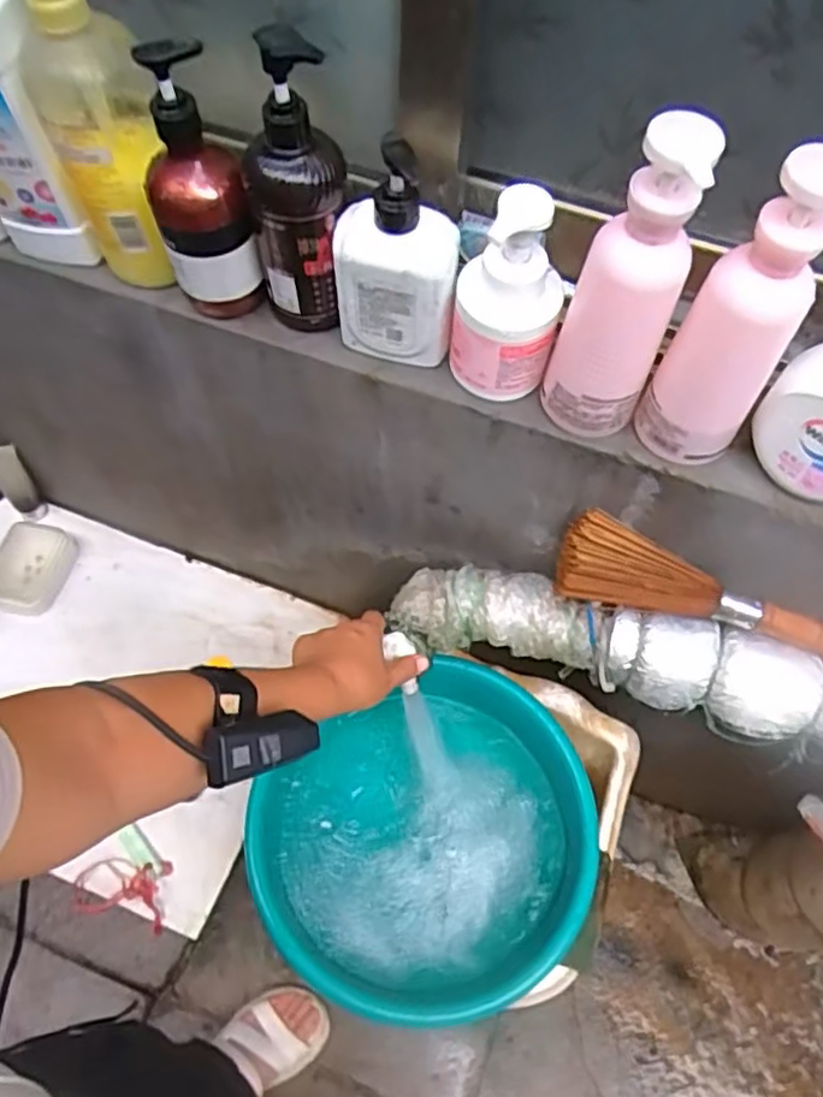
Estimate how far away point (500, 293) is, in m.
0.50
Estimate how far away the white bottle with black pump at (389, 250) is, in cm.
54.0
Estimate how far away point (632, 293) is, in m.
0.46
